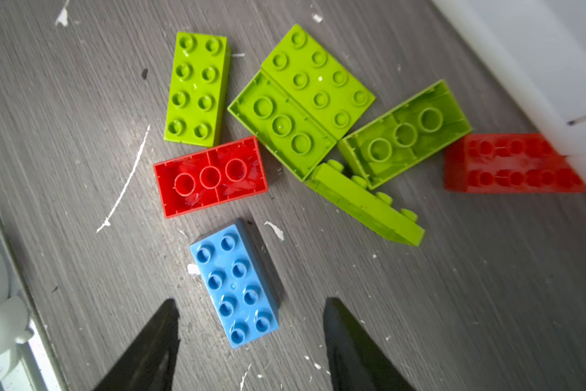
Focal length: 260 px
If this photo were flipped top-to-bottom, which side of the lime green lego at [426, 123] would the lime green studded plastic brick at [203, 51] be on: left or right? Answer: left
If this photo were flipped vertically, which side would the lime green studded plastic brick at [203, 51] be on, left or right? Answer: left
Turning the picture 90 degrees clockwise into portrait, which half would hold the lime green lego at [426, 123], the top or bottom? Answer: bottom
